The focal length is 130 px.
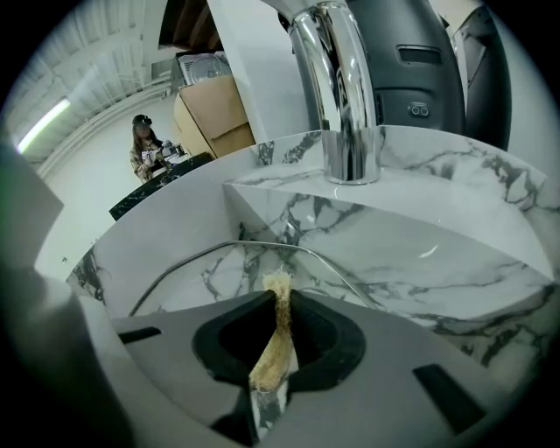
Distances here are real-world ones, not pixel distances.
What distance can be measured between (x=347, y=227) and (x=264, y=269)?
0.159 meters

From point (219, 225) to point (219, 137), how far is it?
47.1 cm

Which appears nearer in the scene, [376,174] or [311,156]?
[376,174]

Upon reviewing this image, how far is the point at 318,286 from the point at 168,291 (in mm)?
267

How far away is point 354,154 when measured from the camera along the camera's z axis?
8.2 centimetres

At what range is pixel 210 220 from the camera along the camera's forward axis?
0.221 metres

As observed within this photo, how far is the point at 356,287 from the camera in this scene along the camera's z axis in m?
0.120

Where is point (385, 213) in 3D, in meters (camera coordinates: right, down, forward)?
(0.058, -0.006, 0.063)

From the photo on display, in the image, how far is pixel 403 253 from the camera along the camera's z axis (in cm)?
6.5

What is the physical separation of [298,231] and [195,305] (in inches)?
8.03

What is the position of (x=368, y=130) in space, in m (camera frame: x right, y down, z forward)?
(0.060, -0.064, 0.069)

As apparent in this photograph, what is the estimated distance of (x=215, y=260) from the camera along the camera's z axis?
249 mm

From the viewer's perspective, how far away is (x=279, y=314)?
0.097 meters

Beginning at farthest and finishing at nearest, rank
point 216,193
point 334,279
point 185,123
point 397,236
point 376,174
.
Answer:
point 185,123 > point 216,193 > point 334,279 > point 376,174 > point 397,236

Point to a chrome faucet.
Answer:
(337, 88)

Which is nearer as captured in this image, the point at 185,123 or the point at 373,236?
the point at 373,236

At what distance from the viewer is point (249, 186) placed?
0.508 feet

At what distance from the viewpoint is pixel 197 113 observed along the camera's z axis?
368 millimetres
